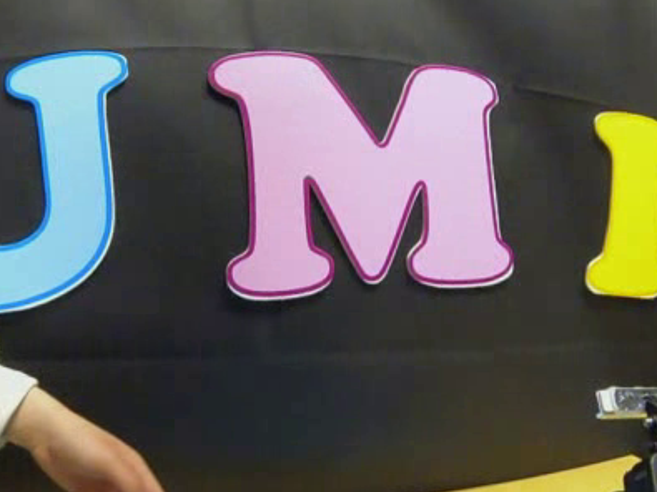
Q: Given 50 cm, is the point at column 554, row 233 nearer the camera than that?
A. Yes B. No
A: B.
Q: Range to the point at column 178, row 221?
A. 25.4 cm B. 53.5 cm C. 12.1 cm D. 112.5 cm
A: B.
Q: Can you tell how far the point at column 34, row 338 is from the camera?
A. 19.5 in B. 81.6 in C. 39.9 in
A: A.
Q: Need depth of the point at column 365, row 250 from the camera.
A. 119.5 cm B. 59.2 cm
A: B.
